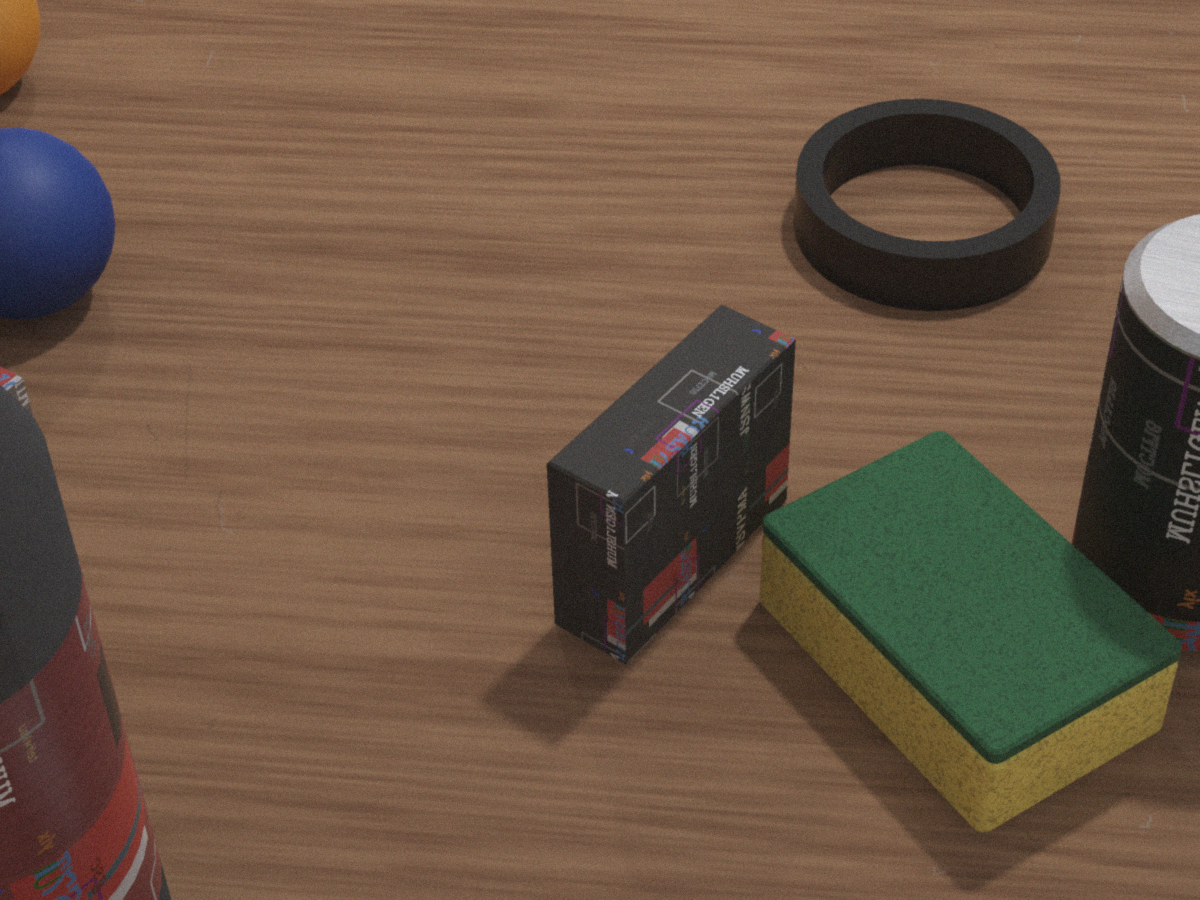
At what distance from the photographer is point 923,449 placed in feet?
2.192

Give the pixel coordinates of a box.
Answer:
(670, 481)

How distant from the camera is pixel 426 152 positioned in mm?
845

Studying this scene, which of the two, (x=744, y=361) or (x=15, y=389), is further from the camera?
(x=15, y=389)

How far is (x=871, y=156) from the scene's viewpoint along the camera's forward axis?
32.51 inches

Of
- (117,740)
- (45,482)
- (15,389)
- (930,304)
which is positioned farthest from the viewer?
(930,304)

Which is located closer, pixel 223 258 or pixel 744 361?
pixel 744 361

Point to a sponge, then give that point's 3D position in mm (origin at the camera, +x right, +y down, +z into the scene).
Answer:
[966, 627], at (104, 50, 616)

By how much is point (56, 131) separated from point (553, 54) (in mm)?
201

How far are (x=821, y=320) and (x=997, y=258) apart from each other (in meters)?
0.065

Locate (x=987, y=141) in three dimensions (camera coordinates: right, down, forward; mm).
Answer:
(144, -115, 813)

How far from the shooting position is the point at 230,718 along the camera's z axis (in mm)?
647

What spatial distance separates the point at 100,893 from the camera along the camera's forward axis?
51.9 centimetres

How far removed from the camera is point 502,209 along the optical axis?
818 mm

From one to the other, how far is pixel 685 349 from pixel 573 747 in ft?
0.403

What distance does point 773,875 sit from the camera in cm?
60.3

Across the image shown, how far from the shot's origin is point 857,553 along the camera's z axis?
63.8cm

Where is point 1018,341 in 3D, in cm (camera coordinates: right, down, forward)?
(14.6, -3.8, 76.0)

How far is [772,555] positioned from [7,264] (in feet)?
0.921
